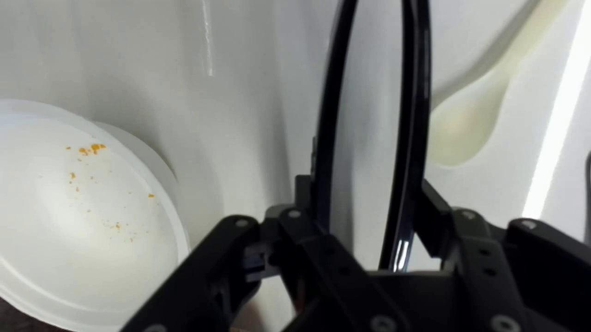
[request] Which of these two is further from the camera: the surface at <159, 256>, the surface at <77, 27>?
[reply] The surface at <159, 256> is more distant.
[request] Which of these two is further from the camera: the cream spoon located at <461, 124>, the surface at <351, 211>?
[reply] The surface at <351, 211> is more distant.
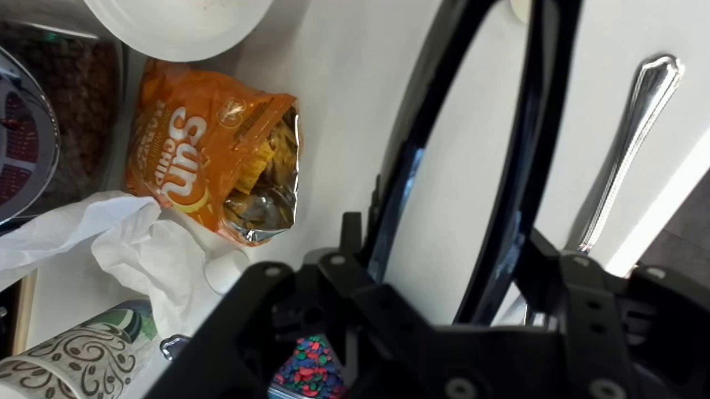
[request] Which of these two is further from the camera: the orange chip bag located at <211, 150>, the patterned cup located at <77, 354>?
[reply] The patterned cup is more distant.
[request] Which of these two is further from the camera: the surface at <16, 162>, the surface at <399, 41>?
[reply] The surface at <399, 41> is more distant.
